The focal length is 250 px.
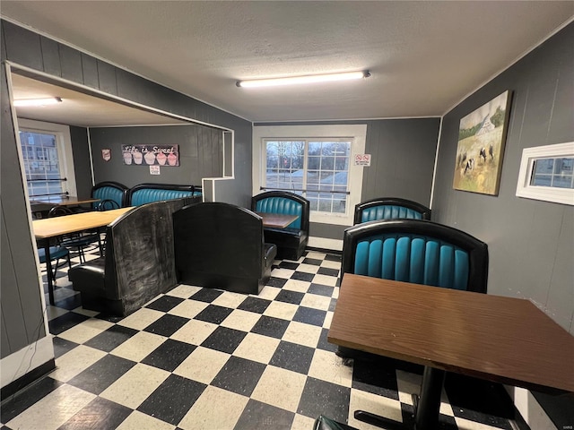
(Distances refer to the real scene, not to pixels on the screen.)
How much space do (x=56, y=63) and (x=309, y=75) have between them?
190 centimetres

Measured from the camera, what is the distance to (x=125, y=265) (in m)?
2.35

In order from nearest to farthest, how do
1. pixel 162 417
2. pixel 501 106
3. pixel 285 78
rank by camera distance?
pixel 162 417 → pixel 501 106 → pixel 285 78

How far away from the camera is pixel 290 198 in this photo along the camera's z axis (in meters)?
4.36

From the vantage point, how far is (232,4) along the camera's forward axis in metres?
1.29

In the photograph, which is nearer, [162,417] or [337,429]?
[337,429]

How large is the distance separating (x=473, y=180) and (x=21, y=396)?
379cm

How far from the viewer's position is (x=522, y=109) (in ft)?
5.43

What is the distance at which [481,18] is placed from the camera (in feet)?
4.45

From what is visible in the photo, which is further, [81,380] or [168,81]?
[168,81]

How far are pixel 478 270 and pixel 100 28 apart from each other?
2.90 metres

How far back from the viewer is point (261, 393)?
1.61m

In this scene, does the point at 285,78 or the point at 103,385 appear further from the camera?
the point at 285,78

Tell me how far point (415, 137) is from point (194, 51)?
3509mm

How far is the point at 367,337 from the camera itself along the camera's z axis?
1007 mm

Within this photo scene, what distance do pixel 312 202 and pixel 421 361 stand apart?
393 centimetres

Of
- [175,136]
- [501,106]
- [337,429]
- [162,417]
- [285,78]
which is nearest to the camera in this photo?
[337,429]

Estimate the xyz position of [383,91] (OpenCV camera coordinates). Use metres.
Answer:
(1.06, -1.36, 2.71)

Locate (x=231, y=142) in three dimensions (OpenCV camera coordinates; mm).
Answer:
(-902, -1181, 4027)

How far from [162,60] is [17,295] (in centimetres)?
198

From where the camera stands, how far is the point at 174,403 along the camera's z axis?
153 cm

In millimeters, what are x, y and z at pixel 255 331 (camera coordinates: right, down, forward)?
(-289, 1055, 2236)

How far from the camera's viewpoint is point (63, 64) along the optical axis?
1.74m
